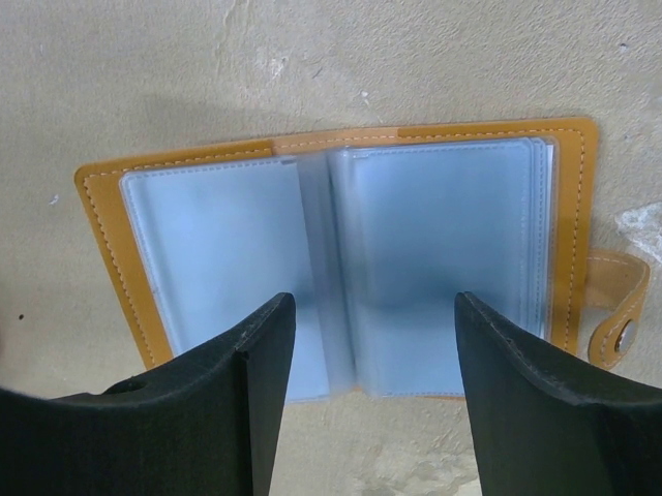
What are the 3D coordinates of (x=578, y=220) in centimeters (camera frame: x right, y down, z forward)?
(7.8, -0.9, 13.3)

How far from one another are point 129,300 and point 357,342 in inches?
3.25

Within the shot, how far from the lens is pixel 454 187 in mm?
131

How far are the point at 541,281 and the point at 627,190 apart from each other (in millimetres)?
38

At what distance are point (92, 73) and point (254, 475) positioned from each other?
0.149 metres

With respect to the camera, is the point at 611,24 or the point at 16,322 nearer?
the point at 611,24

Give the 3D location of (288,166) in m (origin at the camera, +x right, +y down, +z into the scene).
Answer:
(-0.013, -0.024, 0.138)

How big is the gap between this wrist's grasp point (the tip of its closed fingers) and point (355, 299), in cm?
0.8

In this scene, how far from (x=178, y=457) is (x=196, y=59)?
0.131 m

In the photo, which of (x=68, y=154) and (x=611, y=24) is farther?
(x=68, y=154)

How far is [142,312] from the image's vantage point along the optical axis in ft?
0.551

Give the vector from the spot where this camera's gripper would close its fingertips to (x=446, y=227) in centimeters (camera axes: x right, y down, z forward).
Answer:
(2.1, -2.4, -1.3)

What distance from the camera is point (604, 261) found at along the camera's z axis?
0.136m

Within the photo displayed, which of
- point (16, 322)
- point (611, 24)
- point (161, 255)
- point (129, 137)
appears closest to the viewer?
point (611, 24)

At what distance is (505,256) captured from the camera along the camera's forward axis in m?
0.135

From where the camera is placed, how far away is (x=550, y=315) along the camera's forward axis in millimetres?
144

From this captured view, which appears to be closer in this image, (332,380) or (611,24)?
(611,24)

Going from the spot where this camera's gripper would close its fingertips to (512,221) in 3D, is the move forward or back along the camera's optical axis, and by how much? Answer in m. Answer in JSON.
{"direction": "back", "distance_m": 0.018}

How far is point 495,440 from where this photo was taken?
0.095 m

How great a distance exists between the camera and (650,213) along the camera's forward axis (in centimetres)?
12.7

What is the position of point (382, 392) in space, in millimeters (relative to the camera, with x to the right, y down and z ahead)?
(19, 54, 165)

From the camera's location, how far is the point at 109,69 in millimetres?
167

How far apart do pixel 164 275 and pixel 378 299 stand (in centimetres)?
7.2

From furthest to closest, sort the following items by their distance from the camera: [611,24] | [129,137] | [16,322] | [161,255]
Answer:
[16,322]
[129,137]
[161,255]
[611,24]

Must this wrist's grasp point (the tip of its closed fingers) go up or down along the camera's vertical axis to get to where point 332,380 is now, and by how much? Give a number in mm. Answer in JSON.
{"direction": "down", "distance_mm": 31}

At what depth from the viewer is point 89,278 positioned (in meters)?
0.210

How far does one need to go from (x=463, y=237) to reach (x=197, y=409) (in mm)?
94
